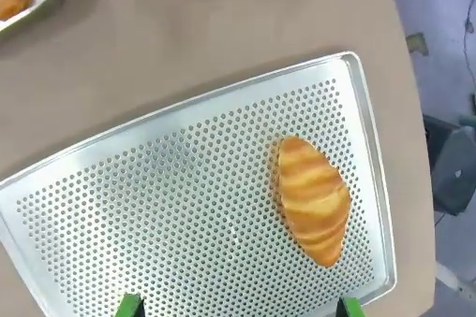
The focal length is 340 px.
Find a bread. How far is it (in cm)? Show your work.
Pixel: (313, 191)
Opposite edges: (282, 207), (349, 193)
Size in pixels = √((349 − 282)² + (207 − 193)²) = 68 px
Physical size ≈ 6.7 cm
Depth = focal length × physical size ÷ size in pixels = 340 × 6.7 ÷ 68 = 33.5 cm
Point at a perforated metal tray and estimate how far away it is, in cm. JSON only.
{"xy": [159, 208], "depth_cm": 32.1}
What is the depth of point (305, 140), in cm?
31.3
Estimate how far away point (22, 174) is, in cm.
27.7
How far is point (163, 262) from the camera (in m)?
0.338
